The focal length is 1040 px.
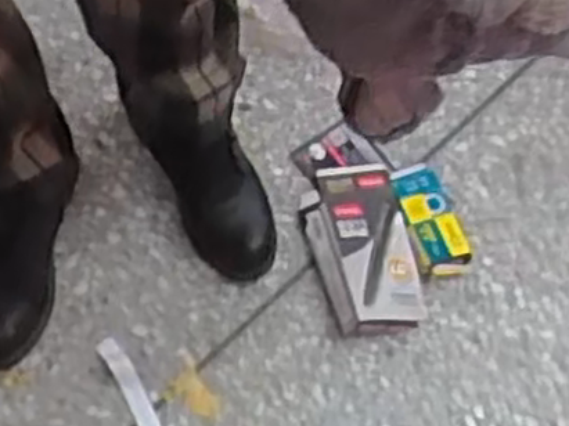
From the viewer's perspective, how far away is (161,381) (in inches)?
42.41

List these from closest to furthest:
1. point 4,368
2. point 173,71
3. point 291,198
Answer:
point 173,71
point 4,368
point 291,198

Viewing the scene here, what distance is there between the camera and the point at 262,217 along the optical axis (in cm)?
113.4

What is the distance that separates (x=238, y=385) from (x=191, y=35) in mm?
383

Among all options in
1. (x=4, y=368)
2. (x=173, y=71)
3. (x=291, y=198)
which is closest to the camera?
(x=173, y=71)

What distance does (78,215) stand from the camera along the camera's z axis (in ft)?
3.72

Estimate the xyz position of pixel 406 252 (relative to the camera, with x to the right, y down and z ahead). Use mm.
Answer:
(130, 42, 1127)

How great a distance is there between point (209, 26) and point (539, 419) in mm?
540

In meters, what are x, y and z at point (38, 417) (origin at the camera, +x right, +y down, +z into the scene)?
(-0.252, 0.209, 1.053)

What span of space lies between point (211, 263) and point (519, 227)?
348mm

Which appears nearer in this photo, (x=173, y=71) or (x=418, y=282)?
(x=173, y=71)

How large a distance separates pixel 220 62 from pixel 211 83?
2.2cm

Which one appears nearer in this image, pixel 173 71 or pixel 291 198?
pixel 173 71

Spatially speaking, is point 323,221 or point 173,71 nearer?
point 173,71

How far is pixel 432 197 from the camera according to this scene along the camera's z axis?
46.03 inches

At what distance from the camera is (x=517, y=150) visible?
4.018 feet

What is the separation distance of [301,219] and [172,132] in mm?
198

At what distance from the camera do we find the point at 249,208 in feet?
3.72

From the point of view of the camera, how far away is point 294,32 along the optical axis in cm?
123.5

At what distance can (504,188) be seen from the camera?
3.968 feet

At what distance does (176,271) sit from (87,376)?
0.15 metres

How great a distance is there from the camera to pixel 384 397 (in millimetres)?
1108

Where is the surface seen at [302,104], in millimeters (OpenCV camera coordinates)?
(21, -128, 1222)
